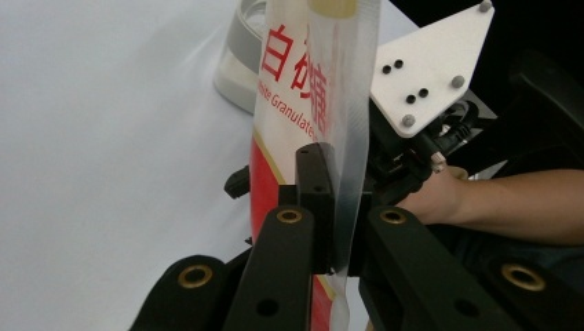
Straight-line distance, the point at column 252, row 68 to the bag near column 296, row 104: 4.9 inches.
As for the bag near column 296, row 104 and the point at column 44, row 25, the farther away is the point at column 44, row 25.
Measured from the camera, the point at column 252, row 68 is 9.7 inches away.
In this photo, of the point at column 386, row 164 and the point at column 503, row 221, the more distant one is the point at column 503, row 221.
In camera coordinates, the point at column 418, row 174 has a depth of 7.2 inches.
